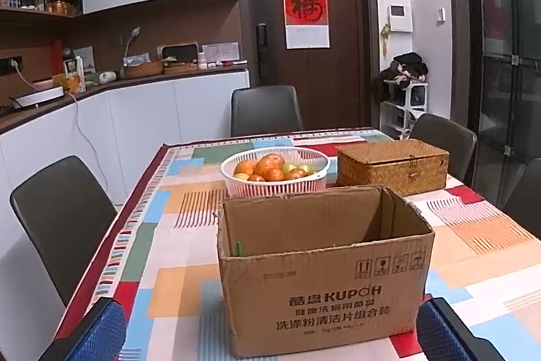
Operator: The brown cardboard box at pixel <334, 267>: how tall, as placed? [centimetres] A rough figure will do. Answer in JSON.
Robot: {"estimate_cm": 15}
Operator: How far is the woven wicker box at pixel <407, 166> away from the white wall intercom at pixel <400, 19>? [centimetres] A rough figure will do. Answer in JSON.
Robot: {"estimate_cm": 204}
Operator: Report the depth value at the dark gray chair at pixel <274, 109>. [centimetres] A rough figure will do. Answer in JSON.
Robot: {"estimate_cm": 189}
